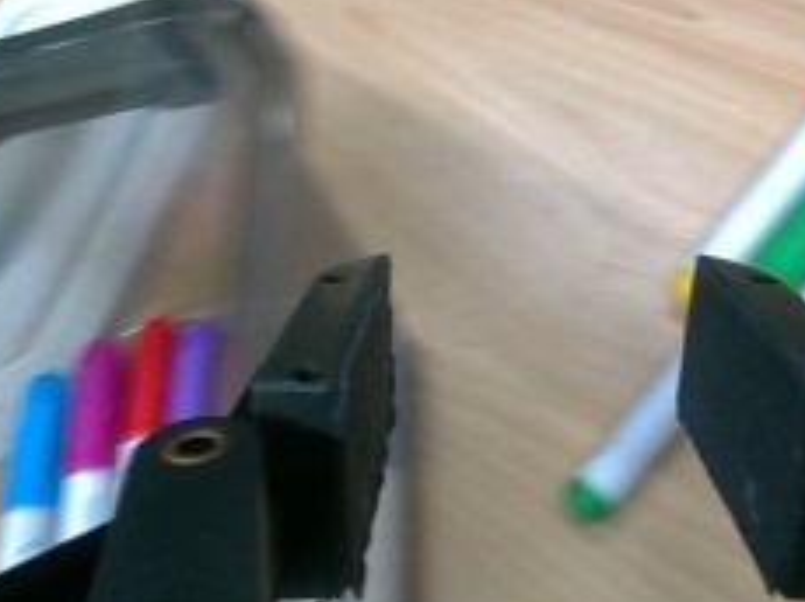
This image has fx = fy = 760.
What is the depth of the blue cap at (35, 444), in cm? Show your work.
Physical span ≈ 4.3 cm
Endpoints: (30, 504), (42, 375)
Span in pixels = √((42 - 30)² + (504 - 375)²) = 130 px
Distance = focal length · physical span / span in pixels = 760 · 4.3 / 130 = 25.1 cm
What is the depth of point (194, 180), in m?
0.32
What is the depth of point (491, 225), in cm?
27.6
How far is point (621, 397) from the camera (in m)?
0.24
